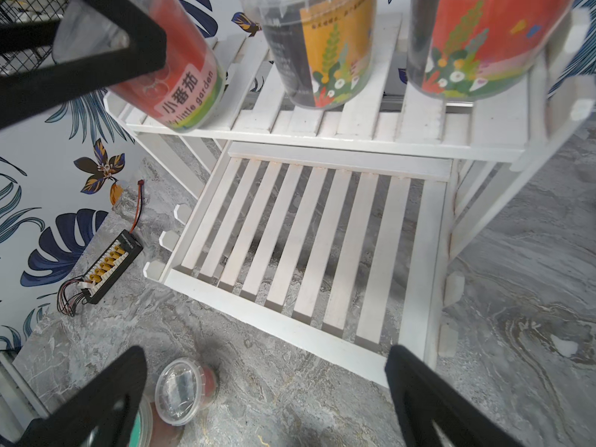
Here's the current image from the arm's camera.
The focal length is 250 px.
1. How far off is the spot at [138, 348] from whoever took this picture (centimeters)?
approximately 8.7cm
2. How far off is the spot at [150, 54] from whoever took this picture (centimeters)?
approximately 11.6cm
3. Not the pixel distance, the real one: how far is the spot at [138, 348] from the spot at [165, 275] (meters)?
approximately 0.224m
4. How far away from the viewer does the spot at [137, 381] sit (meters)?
approximately 0.084m
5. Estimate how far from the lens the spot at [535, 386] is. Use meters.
approximately 0.308m
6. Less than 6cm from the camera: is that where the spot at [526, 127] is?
no
